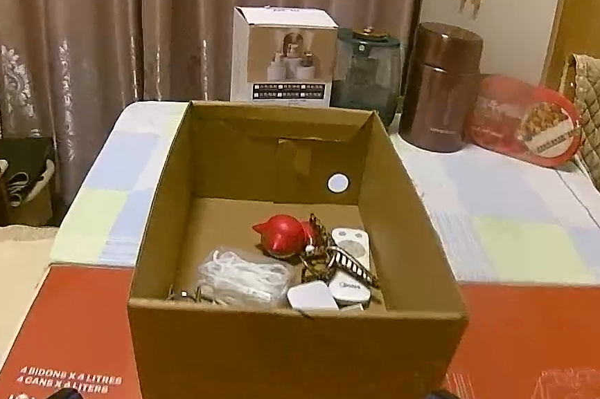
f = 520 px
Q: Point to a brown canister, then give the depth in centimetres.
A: [443, 89], 73 centimetres
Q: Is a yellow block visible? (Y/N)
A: N
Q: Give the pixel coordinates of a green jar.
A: [367, 63]
